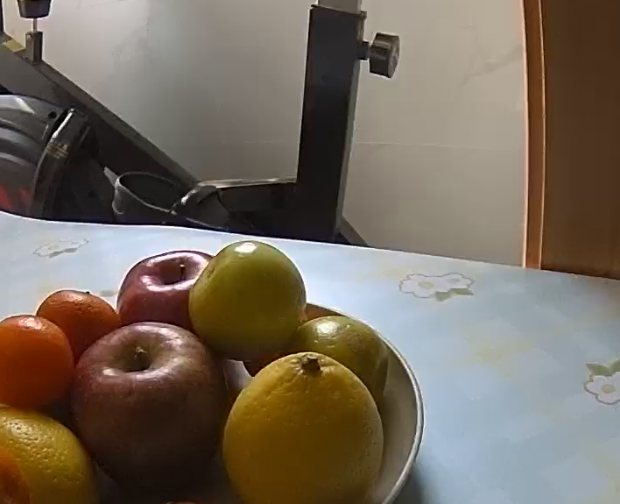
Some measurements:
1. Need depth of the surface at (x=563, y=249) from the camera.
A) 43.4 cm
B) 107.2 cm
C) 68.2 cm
A
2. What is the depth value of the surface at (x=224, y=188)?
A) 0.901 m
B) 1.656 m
A
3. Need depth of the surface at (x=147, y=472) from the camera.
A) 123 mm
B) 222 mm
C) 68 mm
B
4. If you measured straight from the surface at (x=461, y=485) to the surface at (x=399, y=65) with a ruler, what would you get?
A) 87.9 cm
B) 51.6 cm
A
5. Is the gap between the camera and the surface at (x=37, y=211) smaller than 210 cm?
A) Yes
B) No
A
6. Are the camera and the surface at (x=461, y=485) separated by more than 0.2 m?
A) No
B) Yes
B
